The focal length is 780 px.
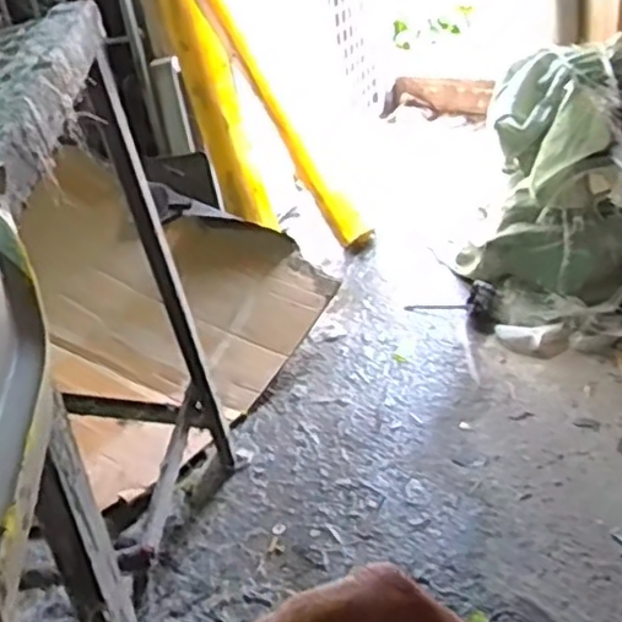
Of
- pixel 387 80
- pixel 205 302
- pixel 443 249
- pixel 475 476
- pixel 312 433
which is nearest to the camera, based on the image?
pixel 475 476

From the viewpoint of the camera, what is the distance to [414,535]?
4.004 feet

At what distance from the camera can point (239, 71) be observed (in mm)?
1898

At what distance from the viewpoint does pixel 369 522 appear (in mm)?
1258

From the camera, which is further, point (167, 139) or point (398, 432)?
point (167, 139)

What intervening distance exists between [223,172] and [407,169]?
0.630 metres

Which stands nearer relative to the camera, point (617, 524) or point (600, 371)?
point (617, 524)

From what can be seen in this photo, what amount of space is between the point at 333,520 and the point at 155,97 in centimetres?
113.6

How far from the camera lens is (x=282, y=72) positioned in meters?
2.203

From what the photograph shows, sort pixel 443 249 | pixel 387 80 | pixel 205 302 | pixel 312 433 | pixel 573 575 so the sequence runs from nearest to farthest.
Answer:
pixel 573 575 → pixel 312 433 → pixel 205 302 → pixel 443 249 → pixel 387 80

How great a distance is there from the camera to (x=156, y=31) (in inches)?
72.88

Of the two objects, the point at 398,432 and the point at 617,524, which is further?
the point at 398,432

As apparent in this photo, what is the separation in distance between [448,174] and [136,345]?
105.3cm

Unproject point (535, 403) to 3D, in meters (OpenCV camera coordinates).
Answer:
(0.421, 0.173, 1.440)

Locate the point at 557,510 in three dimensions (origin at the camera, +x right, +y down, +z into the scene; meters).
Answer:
(0.390, 0.316, 1.213)

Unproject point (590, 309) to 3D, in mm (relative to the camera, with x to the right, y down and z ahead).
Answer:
(556, -2, 1521)

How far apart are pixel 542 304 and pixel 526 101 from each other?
46.0 cm

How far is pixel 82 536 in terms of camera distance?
0.598 meters

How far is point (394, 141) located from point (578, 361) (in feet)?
3.811

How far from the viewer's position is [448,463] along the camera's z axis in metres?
1.339

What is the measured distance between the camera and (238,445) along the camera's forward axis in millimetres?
1442

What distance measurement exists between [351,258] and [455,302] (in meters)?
0.332

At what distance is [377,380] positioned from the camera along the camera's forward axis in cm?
155.5
